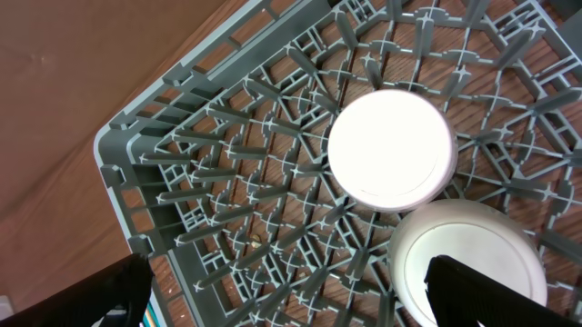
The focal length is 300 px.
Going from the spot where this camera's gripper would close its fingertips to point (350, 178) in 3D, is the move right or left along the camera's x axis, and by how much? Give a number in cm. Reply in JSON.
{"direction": "right", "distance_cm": 5.4}

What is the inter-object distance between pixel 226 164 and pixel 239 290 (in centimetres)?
16.4

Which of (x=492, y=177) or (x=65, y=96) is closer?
(x=492, y=177)

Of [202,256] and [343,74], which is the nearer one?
[343,74]

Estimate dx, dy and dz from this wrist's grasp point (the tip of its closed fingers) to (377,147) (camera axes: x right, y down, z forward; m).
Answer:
(0.075, -0.047, 0.151)

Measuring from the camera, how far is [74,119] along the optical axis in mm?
464

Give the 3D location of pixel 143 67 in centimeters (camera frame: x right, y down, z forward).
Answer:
(-21.9, -14.3, 44.3)

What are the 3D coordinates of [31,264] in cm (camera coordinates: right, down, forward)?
(-50.0, 20.0, 56.9)

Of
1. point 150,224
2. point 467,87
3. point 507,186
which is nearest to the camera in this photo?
point 507,186

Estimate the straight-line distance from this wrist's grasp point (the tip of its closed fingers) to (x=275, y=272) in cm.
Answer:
28.6

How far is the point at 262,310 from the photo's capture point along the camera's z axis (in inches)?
11.98

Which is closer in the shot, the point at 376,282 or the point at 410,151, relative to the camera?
the point at 410,151

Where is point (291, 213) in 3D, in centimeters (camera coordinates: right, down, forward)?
(0.4, 6.3, 36.2)

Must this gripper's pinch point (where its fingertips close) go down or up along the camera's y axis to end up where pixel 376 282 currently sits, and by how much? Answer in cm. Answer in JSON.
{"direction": "down", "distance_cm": 9.8}

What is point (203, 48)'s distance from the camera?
301 millimetres

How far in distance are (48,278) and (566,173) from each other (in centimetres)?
78.5

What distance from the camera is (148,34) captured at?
39.7cm

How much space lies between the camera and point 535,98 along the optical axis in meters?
0.274

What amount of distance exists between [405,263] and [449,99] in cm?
17.1

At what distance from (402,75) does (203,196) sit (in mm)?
285

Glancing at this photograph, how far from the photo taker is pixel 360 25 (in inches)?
12.78

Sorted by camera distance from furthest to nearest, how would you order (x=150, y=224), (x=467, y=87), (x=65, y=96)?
(x=65, y=96)
(x=150, y=224)
(x=467, y=87)

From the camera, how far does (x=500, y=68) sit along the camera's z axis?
0.274 m

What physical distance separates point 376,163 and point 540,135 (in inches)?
6.41

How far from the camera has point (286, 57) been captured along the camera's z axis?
0.370 meters

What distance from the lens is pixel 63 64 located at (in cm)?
37.0
